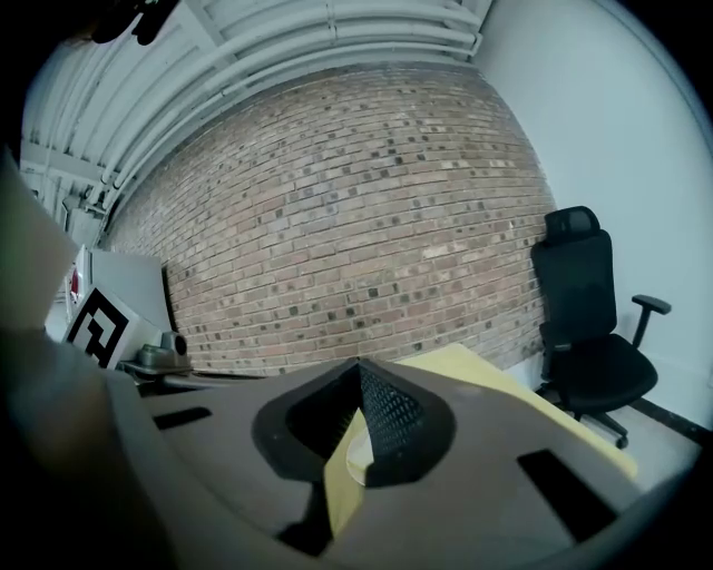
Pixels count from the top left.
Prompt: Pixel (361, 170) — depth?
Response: 0.738 meters.

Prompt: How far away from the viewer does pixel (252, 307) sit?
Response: 0.791 meters.

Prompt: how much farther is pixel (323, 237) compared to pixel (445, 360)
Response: 0.271 meters.

